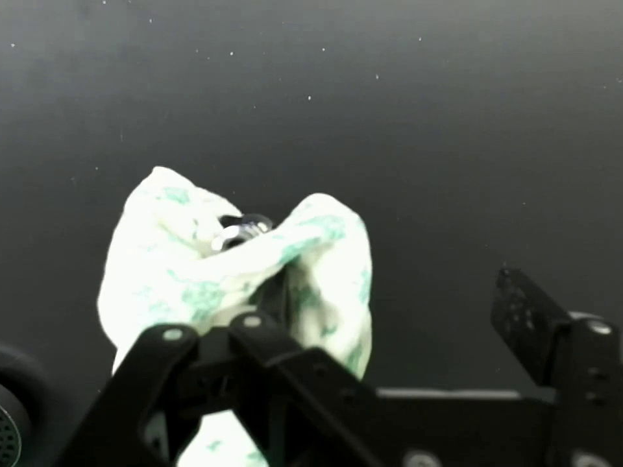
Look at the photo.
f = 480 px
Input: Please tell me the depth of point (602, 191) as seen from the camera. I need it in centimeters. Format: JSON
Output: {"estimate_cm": 34.0}
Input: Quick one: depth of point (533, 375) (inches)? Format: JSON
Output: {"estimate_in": 5.5}
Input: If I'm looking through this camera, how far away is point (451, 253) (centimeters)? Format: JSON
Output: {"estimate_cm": 35.2}
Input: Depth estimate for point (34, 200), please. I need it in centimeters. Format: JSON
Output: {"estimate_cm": 33.0}
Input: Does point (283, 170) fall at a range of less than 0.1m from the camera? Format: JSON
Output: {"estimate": false}
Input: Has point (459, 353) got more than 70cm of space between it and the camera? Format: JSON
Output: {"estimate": false}
